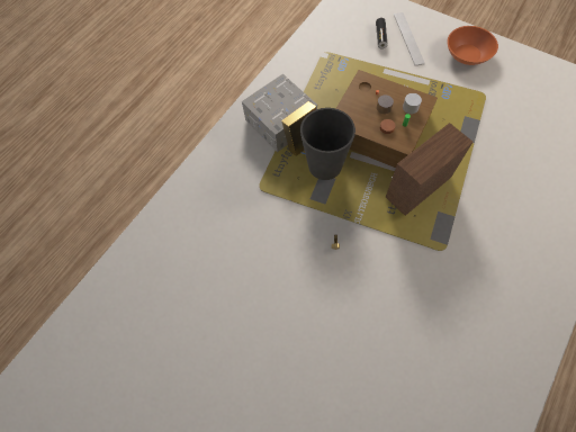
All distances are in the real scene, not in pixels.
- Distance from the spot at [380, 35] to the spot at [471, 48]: 19 centimetres
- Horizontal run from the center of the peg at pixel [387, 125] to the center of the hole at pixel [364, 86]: 10 centimetres
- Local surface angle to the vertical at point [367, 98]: 89°
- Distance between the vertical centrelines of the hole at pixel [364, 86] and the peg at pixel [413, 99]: 9 centimetres
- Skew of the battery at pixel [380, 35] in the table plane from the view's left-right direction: 89°
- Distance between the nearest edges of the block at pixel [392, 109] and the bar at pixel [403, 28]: 11 centimetres
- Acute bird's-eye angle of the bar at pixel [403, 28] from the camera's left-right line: 79°
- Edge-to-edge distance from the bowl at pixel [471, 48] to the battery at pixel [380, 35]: 12 centimetres
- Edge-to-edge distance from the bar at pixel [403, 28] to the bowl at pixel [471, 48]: 5 centimetres
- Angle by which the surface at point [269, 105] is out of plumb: 90°
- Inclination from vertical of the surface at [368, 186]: 90°
